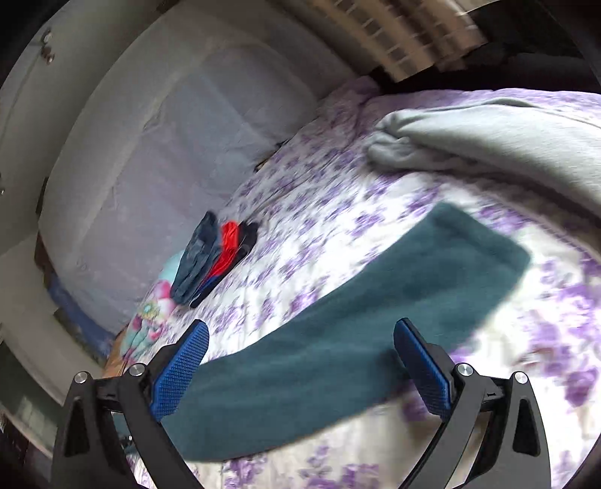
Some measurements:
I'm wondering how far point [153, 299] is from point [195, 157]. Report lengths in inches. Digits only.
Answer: 21.2
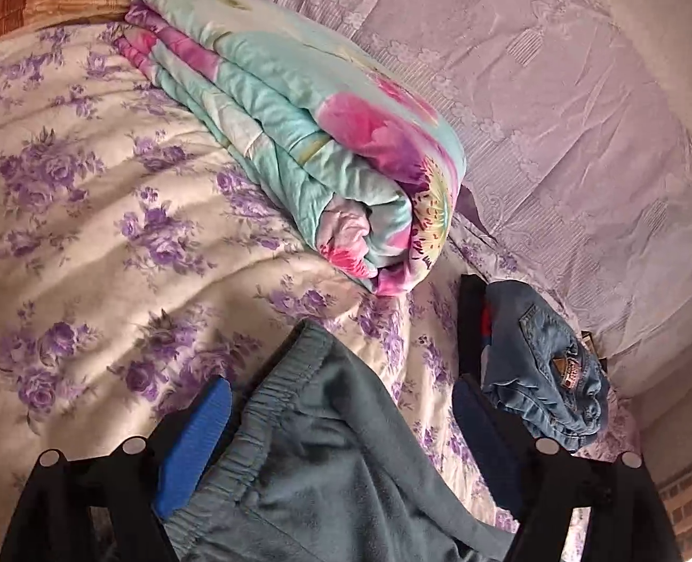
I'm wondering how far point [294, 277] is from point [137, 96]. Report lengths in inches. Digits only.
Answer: 8.2
